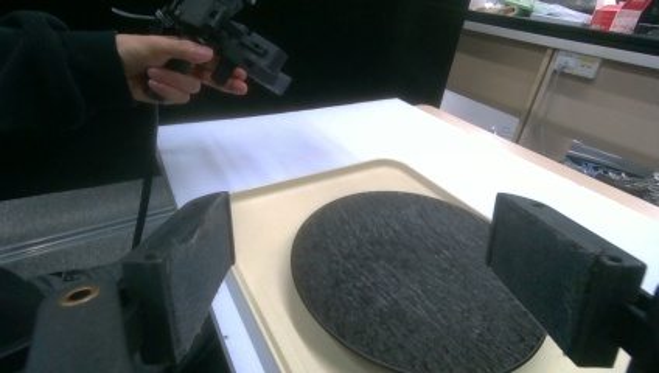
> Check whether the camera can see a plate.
yes
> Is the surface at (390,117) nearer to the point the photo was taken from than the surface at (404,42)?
yes
